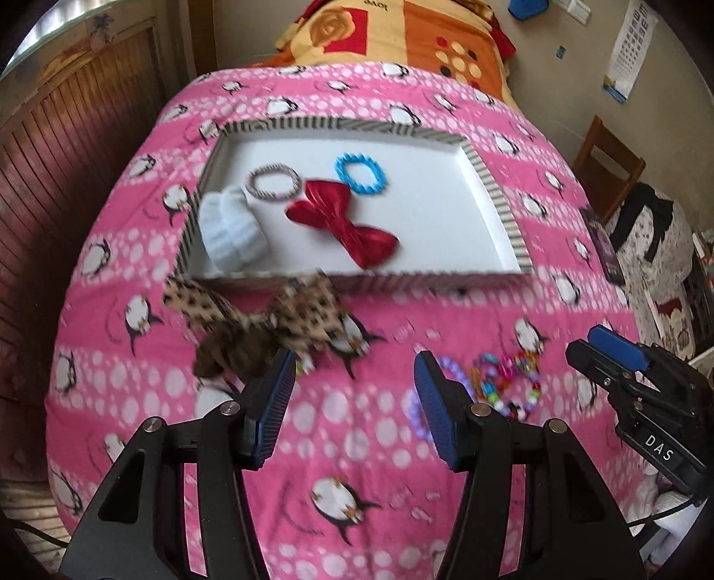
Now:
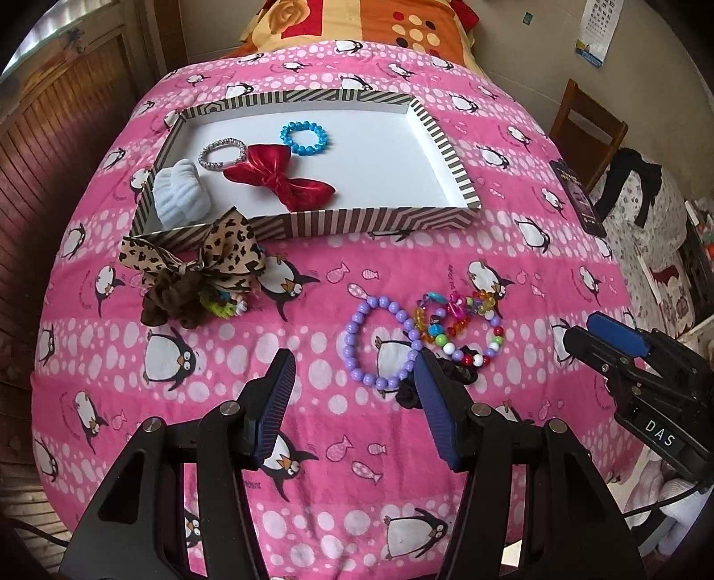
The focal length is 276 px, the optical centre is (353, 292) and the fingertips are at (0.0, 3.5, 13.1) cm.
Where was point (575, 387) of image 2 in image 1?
[591, 432]
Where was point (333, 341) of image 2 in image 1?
[400, 400]
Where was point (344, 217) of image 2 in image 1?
[415, 278]
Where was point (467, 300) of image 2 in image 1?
[515, 360]
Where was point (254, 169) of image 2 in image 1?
[316, 210]
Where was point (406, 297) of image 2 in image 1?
[464, 357]
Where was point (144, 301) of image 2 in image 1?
[198, 353]
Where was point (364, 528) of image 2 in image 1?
[415, 562]
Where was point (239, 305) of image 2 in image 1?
[306, 363]
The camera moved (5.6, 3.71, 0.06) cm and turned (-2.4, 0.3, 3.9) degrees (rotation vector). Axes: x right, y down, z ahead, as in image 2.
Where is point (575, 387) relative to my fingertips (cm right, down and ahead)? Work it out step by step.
Match in image 1: (591, 432)
Lens distortion: too large to triangulate
Depth by eye ≈ 21.0 cm
Right of the camera ≈ 23.9 cm
Down from the camera ≈ 10.3 cm
From the fingertips = (right, down, depth) - fingertips = (23.9, 10.3, 21.0) - (0.0, 3.5, 13.1) = (23.9, 6.8, 7.9) cm
If I closed now, would that point be between the fingertips? no
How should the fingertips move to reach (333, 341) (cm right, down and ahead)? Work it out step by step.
Match in image 1: (400, 400)
Lens distortion: small
Without the rotation = (400, 400) rotated by (2.4, -0.3, -3.9) degrees = (405, 383)
Parallax in x = 405 - 333 = 72 px
Pixels from centre = 405 - 353 = 52 px
Depth = (focal length × move right - pixels from centre × move ahead) / parallax = (276 × 5.6 - 52 × 0.06) / 72 = (1545.6 - 3.12) / 72 = 1542.48 / 72 = 21.4 cm
Right of the camera = (x - centre x) × depth / focal length = (333 - 353) × 21.4 / 276 = -1.6 cm
Down from the camera = (y - centre y) × depth / focal length = (341 - 292) × 21.4 / 276 = 3.8 cm
From the fingertips = (right, down, depth) - fingertips = (-1.6, 3.8, 21.4) - (0.0, 3.5, 13.1) = (-1.6, 0.3, 8.3) cm
If I closed now, would that point be between the fingertips? no
